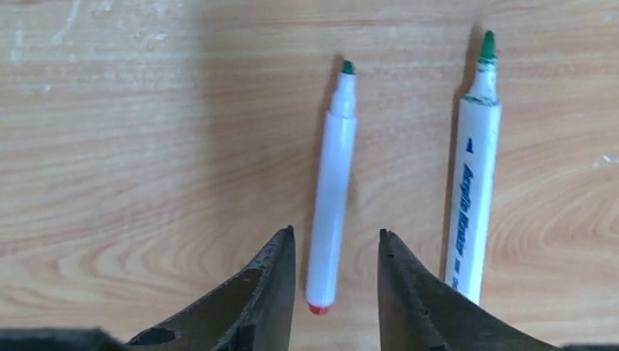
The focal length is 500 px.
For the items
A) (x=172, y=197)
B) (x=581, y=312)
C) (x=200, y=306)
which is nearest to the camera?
(x=200, y=306)

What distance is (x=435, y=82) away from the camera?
150 mm

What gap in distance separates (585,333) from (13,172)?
0.721 ft

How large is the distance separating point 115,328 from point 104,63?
0.092 metres

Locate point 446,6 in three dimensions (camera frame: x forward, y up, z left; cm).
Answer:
(14.1, 4.9, -4.0)

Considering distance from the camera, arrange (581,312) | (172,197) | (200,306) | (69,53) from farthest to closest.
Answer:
(581,312) → (172,197) → (69,53) → (200,306)

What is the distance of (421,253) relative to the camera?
0.577 ft

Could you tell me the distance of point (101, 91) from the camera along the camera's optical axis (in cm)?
14.2

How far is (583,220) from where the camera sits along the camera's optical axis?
0.177 meters

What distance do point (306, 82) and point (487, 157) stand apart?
6.0 cm

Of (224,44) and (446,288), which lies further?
(224,44)

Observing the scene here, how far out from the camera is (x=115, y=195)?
155mm

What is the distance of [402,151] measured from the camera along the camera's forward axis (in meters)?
0.158

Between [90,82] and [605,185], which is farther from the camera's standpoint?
[605,185]

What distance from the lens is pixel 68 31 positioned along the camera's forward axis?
0.135m

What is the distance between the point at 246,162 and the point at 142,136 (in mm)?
31

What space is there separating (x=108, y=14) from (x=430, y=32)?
0.290 ft

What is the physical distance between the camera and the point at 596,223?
0.586ft

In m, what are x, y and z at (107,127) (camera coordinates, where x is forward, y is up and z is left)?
(0.146, 0.014, 0.057)

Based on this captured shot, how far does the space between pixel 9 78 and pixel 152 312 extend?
86 mm

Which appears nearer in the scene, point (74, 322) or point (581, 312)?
point (74, 322)

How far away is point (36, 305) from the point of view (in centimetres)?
16.8

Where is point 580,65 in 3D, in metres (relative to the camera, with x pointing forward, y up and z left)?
(0.152, 0.035, -0.086)
